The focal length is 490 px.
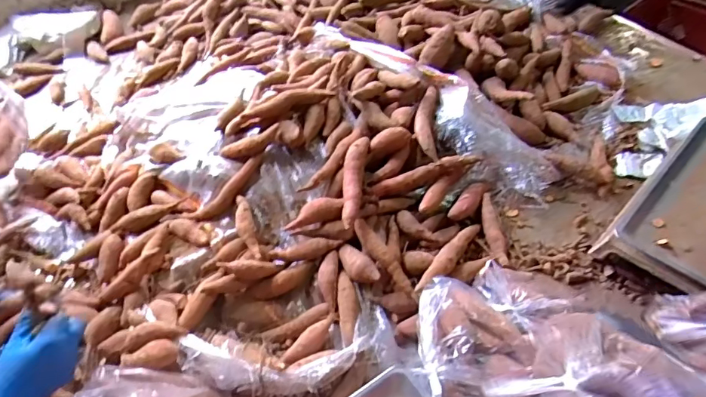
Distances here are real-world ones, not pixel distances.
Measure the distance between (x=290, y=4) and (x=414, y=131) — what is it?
609 millimetres

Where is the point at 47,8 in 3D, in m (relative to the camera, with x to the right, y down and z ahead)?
(-0.837, -0.519, 1.330)

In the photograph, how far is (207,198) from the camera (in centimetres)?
86.2

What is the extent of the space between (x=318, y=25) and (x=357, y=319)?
73.4 cm

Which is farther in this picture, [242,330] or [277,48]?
[277,48]

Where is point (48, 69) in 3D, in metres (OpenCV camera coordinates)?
(-0.781, -0.332, 1.247)

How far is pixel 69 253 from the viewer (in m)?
0.881

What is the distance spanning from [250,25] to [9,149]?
1.967ft

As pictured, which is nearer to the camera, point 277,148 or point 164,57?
point 277,148

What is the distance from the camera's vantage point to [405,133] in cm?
84.5

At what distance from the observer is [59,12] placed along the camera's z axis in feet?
4.305

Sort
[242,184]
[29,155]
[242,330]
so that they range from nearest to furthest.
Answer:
[242,330] < [242,184] < [29,155]

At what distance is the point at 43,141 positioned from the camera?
3.433 feet

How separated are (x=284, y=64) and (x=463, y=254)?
0.597m

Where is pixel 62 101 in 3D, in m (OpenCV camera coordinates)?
(-0.697, -0.233, 1.168)

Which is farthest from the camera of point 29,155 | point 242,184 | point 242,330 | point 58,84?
point 58,84

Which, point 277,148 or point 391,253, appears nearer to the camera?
point 391,253

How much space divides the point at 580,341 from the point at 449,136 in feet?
1.459

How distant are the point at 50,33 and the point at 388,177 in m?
1.012

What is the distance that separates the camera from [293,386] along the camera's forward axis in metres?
0.630

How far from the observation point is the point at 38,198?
36.76 inches

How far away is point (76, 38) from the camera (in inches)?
50.13

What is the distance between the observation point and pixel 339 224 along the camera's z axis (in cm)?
77.6
